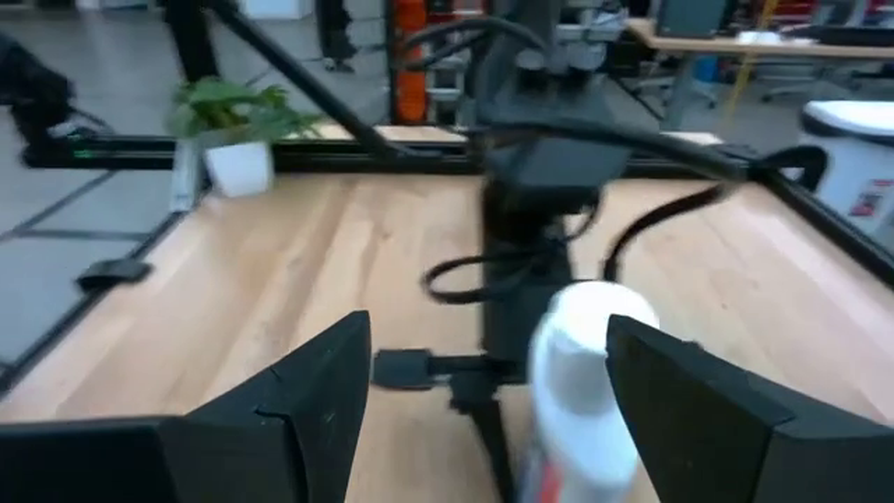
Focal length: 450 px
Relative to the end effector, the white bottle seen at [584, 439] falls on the right.
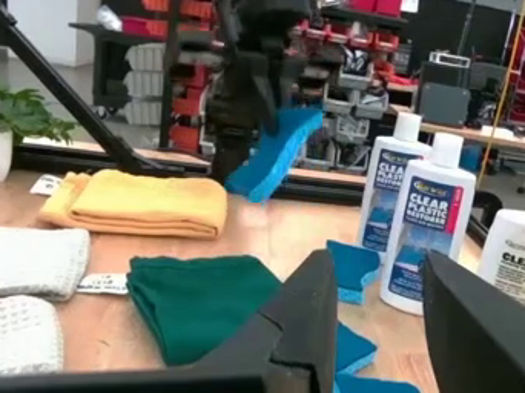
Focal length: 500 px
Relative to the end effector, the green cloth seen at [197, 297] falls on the left.
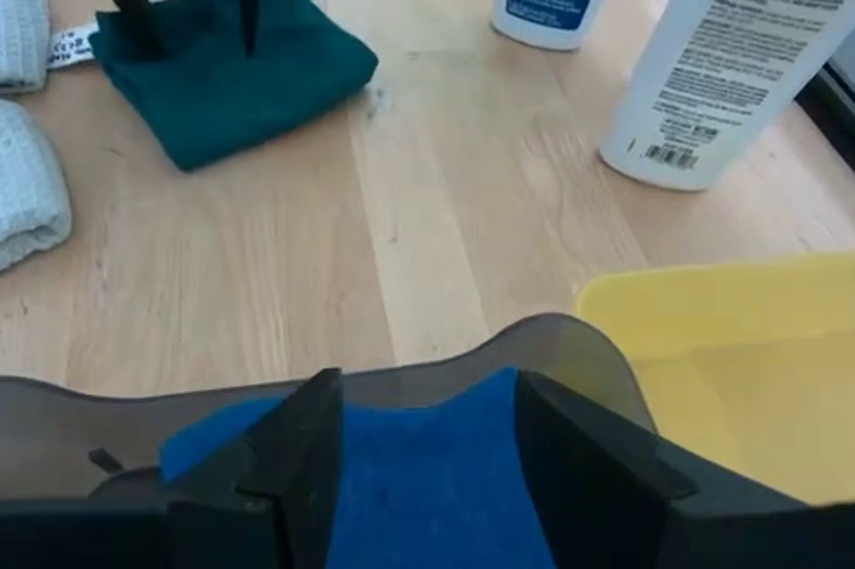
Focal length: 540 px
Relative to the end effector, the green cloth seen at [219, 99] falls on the left.
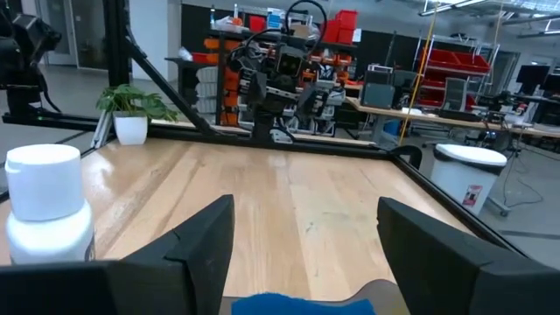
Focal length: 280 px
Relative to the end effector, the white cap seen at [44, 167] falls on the left.
